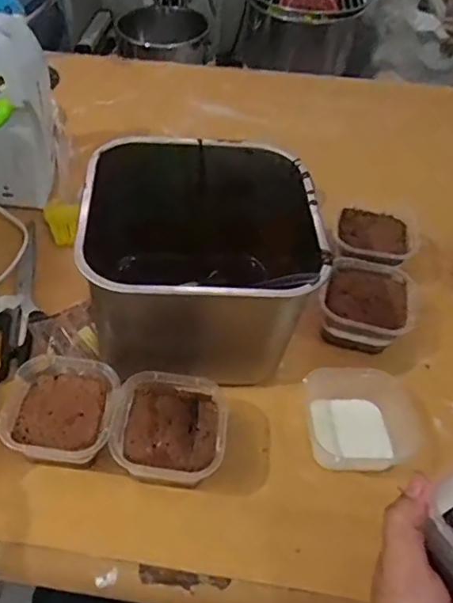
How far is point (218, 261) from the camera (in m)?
0.396
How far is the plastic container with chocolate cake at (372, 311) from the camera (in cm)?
48.9
